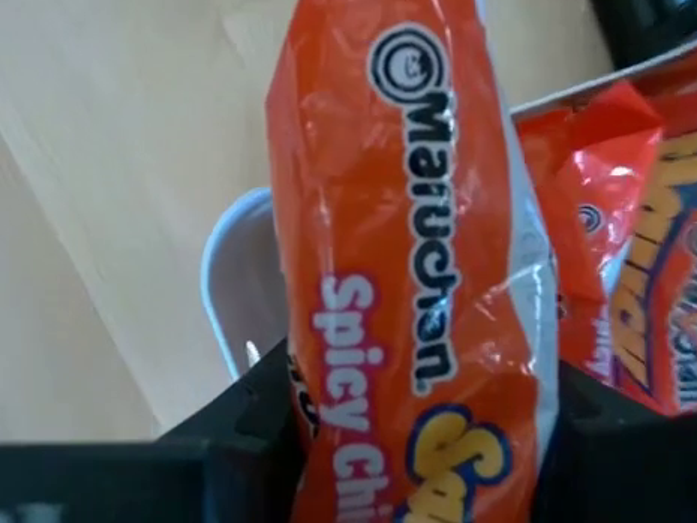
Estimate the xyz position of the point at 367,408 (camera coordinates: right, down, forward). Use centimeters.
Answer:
(0.2, 1.8, 6.1)

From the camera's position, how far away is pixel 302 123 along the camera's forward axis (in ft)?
0.204

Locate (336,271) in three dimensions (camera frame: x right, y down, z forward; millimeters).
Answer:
(-2, 1, 60)

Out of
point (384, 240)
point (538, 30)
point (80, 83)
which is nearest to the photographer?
point (384, 240)

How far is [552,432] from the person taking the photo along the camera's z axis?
0.213ft

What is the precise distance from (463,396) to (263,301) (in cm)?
14.1

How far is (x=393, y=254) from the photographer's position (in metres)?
0.061

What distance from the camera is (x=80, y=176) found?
0.181 metres

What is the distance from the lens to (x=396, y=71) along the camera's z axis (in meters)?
0.061

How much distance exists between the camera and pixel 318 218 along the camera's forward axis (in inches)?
2.40

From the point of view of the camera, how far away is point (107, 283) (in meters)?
0.185

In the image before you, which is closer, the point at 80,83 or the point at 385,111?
the point at 385,111

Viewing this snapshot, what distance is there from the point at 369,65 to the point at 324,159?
0.042 feet

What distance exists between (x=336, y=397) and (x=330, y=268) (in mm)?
16

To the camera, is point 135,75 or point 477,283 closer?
point 477,283

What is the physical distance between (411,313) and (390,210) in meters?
0.013

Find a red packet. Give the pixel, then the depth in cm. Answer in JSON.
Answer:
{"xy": [408, 221], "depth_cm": 6.1}

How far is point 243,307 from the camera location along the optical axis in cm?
19.3
